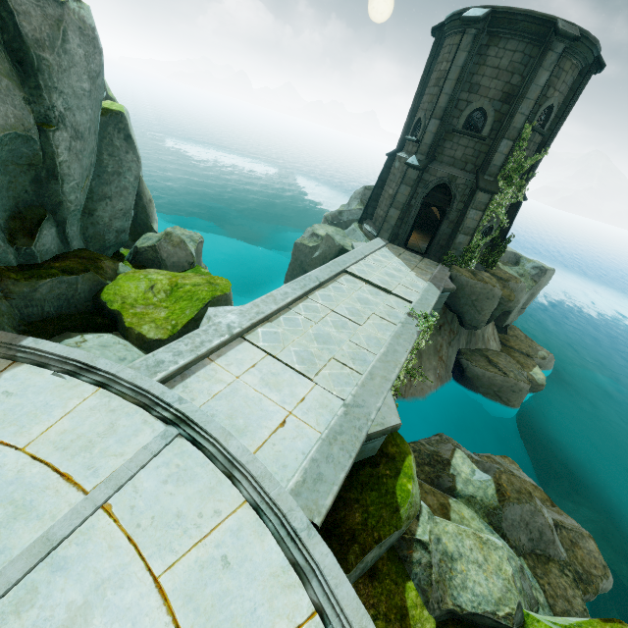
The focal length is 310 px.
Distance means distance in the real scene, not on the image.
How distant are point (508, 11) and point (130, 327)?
17.2m

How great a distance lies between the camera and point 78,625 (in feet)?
10.0

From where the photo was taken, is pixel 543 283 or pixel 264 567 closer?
pixel 264 567

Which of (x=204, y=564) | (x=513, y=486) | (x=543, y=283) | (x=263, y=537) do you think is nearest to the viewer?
(x=204, y=564)

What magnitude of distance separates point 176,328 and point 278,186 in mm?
75332

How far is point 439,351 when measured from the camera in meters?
16.2

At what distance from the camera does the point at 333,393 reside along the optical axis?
6.64 metres

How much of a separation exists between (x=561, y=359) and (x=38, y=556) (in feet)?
164

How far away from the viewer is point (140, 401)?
5.18 metres

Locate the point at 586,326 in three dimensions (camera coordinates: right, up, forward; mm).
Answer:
(41408, -1865, 47750)

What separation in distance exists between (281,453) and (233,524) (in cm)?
129

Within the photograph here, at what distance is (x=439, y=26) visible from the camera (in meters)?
14.8

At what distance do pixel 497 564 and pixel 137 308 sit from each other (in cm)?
995

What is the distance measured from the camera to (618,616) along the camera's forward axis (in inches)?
586

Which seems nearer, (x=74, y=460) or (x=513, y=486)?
(x=74, y=460)

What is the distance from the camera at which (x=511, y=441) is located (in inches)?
703

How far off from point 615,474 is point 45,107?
37.1m

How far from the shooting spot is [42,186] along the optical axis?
689cm

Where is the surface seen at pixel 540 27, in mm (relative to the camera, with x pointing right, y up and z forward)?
(8559, 10824, 11883)

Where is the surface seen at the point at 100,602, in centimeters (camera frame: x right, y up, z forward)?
(-219, -296, 322)

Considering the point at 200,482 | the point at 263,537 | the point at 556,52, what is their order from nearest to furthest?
the point at 263,537 → the point at 200,482 → the point at 556,52

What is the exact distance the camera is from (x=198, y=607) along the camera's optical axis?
11.1 ft

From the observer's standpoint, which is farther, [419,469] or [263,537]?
[419,469]
